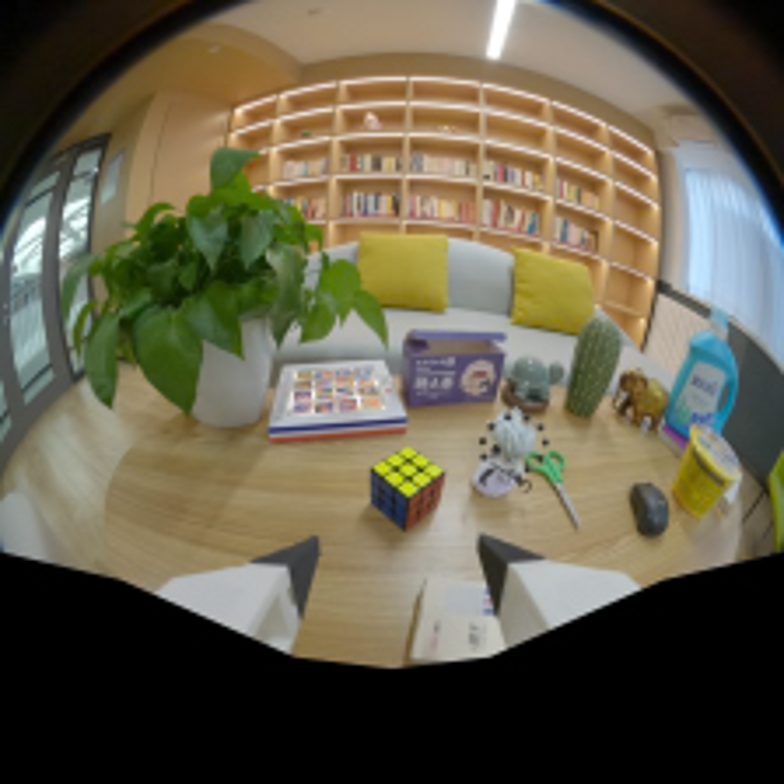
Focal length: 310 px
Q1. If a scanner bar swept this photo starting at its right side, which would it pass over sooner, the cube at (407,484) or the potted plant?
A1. The cube.

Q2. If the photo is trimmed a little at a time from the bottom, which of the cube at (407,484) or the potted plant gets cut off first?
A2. The cube.

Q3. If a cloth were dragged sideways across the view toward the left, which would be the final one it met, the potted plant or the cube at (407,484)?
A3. The potted plant.

